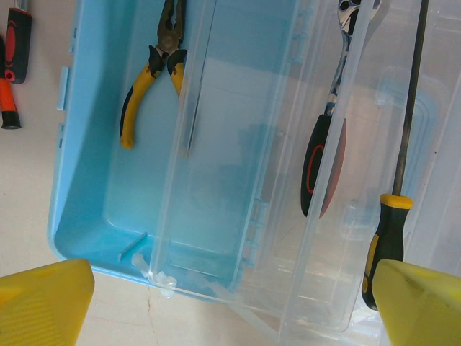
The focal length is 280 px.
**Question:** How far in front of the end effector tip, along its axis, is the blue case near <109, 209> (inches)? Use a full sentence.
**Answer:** Counting only the direction the gripper points, the blue case near <109, 209> is ahead of the jaw tips by 6.7in.

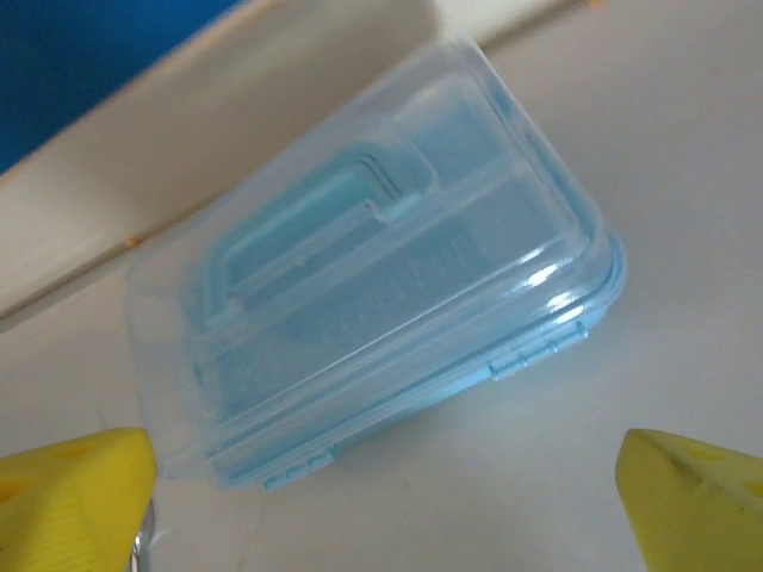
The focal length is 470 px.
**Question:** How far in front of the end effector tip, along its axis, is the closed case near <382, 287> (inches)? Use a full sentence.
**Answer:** Counting only the direction the gripper points, the closed case near <382, 287> is ahead of the jaw tips by 5.7in.

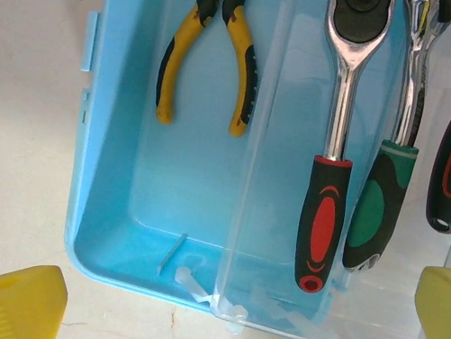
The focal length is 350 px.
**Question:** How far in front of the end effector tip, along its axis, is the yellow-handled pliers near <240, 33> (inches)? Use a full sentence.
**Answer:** Counting only the direction the gripper points, the yellow-handled pliers near <240, 33> is ahead of the jaw tips by 6.9in.

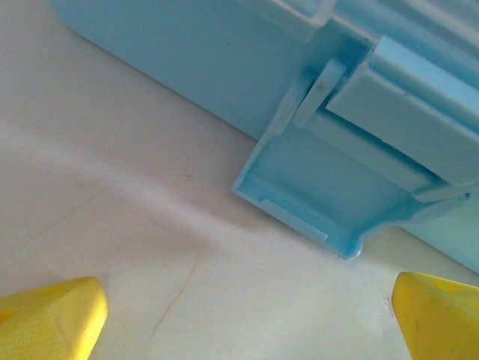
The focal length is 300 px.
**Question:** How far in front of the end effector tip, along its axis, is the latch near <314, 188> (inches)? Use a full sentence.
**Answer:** Counting only the direction the gripper points, the latch near <314, 188> is ahead of the jaw tips by 0.6in.

